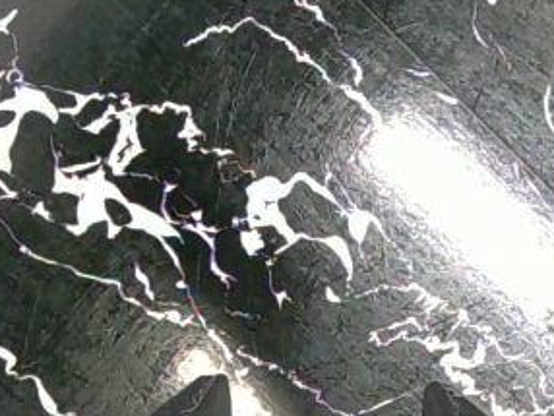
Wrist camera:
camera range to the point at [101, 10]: 23.1 centimeters
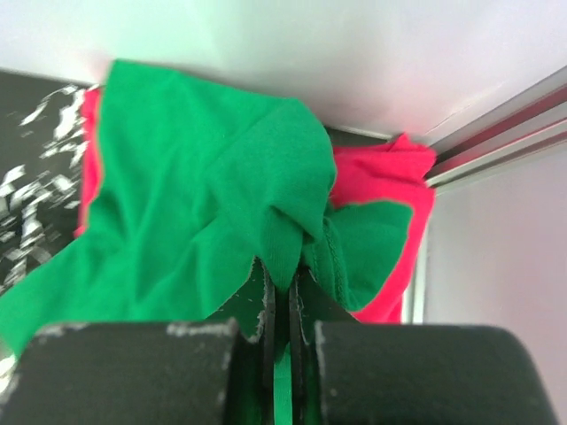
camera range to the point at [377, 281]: 17.8 centimeters
